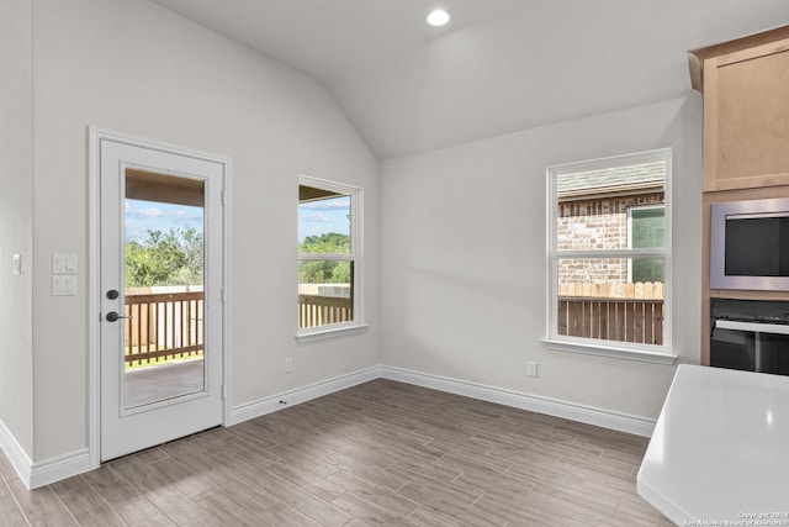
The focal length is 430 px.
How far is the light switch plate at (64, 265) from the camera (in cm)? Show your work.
Opposite edges: (51, 264), (77, 264)
Physical size ≈ 15.3 cm
Apparent size = 77 − 51 = 26 px
Depth = focal length × physical size ÷ apparent size = 430 × 15.3 ÷ 26 = 253.0 cm
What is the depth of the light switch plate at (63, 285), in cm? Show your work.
Opposite edges: (51, 285), (76, 285)
Physical size ≈ 15.2 cm
Apparent size = 76 − 51 = 25 px
Depth = focal length × physical size ÷ apparent size = 430 × 15.2 ÷ 25 = 261.4 cm
